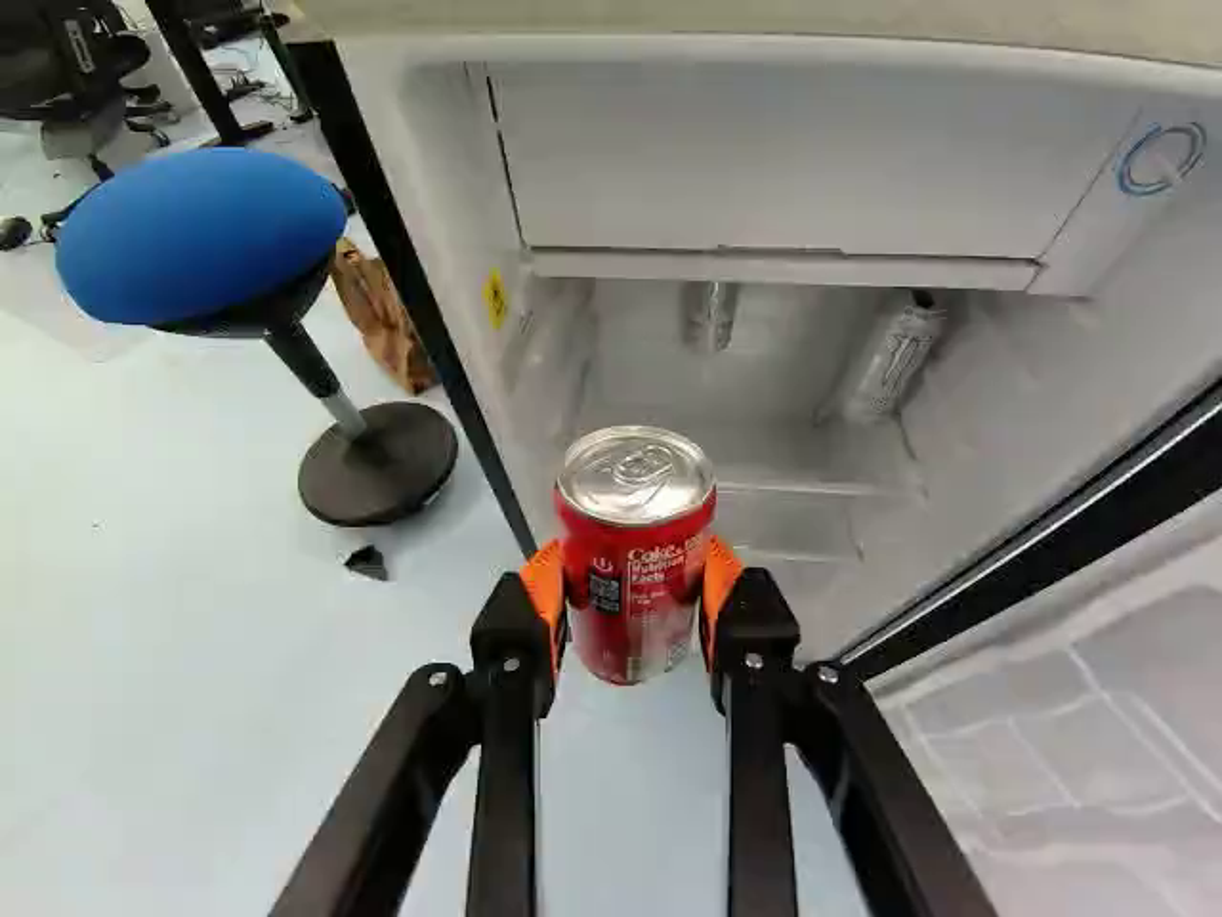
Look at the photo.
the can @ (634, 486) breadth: 4.8 centimeters
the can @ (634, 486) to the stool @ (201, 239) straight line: 62.4 centimeters
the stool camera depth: 47.8 centimeters
